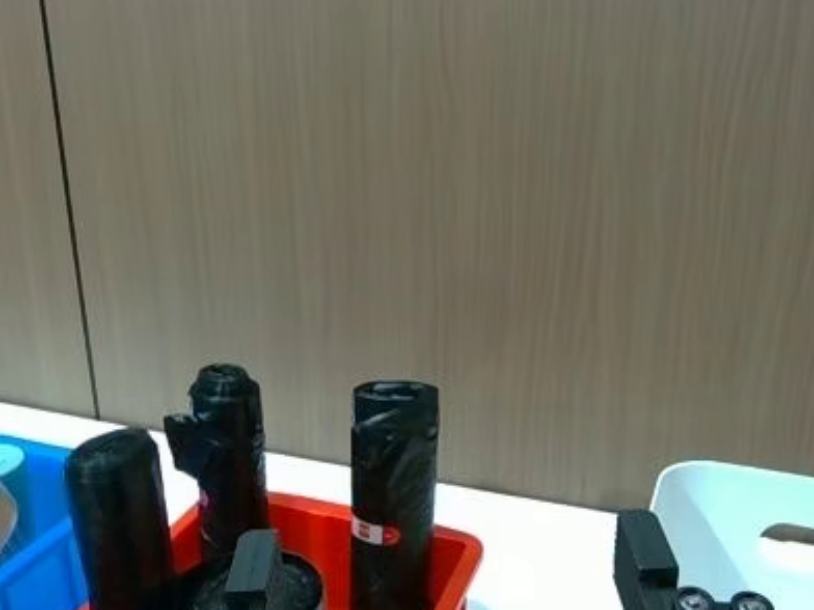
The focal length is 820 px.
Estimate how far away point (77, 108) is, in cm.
65.6
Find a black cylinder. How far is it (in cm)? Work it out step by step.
Location: (395, 428)
Endpoints: (351, 532), (430, 532)
Span in the image = 430 - 351 = 79 px
True span ~ 4.2 cm
Distance from the camera = focal length * true span / span in the image = 820 * 4.2 / 79 = 43.6 cm
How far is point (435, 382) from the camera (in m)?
0.63
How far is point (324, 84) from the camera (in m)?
0.59
